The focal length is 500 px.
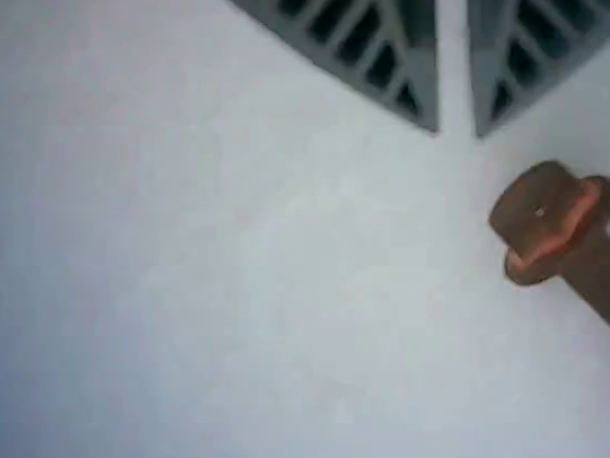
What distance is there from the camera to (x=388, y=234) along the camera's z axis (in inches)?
6.80

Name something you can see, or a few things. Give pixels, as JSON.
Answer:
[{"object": "loose copper bolt", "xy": [565, 242]}]

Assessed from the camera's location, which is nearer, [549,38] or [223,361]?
[549,38]

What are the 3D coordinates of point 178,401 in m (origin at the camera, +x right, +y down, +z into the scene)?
(-0.039, 0.053, 0.153)

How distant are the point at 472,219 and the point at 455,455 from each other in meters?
0.077

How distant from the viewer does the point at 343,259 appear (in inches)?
6.65

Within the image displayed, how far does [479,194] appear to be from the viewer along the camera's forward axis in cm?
17.9

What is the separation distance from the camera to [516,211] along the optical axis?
170 millimetres

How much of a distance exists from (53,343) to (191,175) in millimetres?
70

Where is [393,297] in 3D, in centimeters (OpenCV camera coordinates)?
(2.9, 2.3, 16.7)

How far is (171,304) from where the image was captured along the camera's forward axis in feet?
0.526

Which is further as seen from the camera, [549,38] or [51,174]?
[51,174]

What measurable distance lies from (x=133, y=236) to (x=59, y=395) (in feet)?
0.174

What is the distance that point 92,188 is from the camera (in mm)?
168

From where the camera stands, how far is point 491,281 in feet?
0.561

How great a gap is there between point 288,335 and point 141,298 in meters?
0.049

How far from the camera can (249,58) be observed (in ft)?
0.615
